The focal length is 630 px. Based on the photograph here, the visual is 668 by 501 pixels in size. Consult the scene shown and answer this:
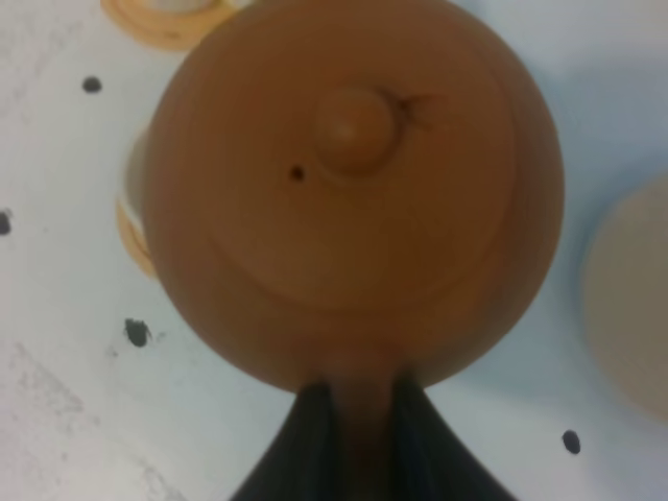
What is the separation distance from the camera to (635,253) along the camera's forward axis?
0.861 feet

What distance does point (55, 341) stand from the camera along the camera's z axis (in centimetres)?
26.0

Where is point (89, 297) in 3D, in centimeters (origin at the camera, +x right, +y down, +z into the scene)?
(-10.1, 1.9, 26.2)

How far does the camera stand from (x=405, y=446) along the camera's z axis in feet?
0.31

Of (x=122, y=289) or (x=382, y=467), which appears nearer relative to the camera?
(x=382, y=467)

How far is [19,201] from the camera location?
26.5 centimetres

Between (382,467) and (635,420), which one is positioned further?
(635,420)

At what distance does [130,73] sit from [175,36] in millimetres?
25

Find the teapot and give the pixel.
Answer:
[355,189]

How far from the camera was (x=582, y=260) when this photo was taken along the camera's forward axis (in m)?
0.27

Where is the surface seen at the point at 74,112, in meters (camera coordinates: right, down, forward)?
(-0.110, -0.059, 0.269)

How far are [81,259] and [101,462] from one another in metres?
0.08

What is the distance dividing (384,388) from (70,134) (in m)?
0.21

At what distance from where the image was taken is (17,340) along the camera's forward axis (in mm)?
259

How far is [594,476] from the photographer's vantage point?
0.26m

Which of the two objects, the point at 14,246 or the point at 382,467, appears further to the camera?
the point at 14,246

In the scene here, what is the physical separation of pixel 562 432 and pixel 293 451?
201 millimetres

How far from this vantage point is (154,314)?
0.859 feet
